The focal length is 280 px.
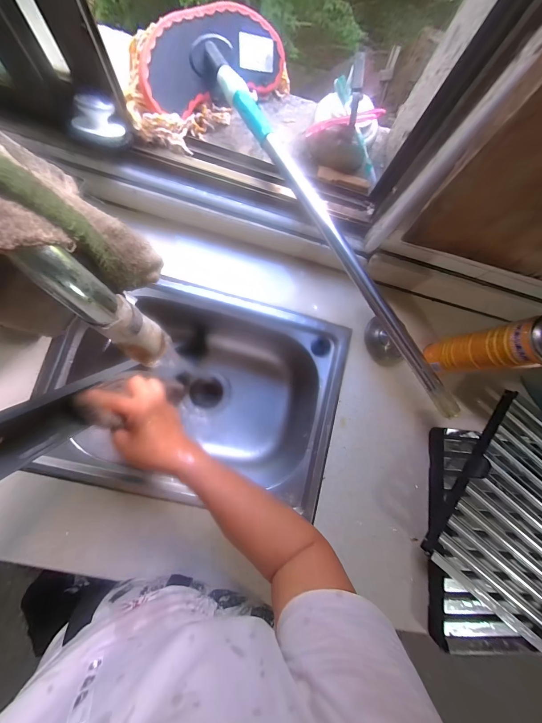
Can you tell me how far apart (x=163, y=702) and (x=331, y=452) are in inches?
14.04

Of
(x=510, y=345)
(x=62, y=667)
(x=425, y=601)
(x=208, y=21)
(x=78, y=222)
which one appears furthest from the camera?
(x=425, y=601)

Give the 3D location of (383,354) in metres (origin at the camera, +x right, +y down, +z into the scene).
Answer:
(0.216, -0.014, 0.535)

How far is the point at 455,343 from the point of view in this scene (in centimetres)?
45.9

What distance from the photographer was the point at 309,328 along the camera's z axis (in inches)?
21.03

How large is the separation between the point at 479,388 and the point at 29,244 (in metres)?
0.664

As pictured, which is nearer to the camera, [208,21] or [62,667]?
[62,667]

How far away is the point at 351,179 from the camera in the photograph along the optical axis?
0.500 meters

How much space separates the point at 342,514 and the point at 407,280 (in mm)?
426

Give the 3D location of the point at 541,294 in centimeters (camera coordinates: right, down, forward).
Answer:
(55.0, -13.6, 56.8)

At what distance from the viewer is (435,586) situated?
46.6cm

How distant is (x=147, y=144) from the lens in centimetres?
44.8

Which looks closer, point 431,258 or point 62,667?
point 62,667

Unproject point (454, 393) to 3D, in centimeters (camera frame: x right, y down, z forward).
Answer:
(35.1, 6.2, 53.5)

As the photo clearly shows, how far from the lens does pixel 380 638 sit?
21.5cm

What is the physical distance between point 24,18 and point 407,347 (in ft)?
2.028

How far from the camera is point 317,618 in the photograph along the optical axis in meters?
0.236

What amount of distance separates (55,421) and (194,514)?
0.849 ft

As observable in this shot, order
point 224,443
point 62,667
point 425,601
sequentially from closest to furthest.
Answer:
point 62,667
point 425,601
point 224,443

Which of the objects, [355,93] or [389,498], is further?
[389,498]

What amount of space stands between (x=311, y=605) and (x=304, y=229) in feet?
1.605

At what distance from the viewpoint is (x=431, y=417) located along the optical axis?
19.87 inches

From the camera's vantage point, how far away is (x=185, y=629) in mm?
237
